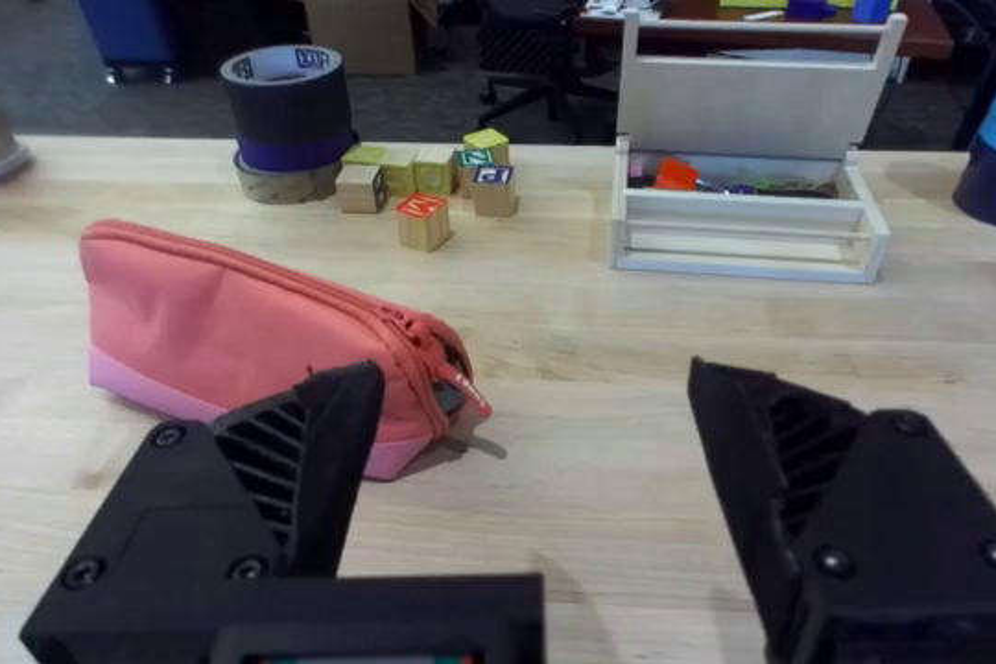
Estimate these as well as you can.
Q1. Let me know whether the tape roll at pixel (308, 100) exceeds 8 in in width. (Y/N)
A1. N

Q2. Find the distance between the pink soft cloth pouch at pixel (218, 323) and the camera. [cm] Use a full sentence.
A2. The distance from the camera to the pink soft cloth pouch at pixel (218, 323) is 33.6 cm.

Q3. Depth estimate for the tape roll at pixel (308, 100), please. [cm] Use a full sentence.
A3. From the viewpoint of this photo, the tape roll at pixel (308, 100) is 52.1 cm away.

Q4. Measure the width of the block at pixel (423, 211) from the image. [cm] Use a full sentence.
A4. The width across the block at pixel (423, 211) works out to 3.7 cm.

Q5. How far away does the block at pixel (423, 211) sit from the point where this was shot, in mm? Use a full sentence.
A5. The block at pixel (423, 211) is at a depth of 493 mm.

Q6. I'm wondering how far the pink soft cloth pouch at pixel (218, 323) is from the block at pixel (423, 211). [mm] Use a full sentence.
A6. The block at pixel (423, 211) and the pink soft cloth pouch at pixel (218, 323) sit about 193 mm from each other.

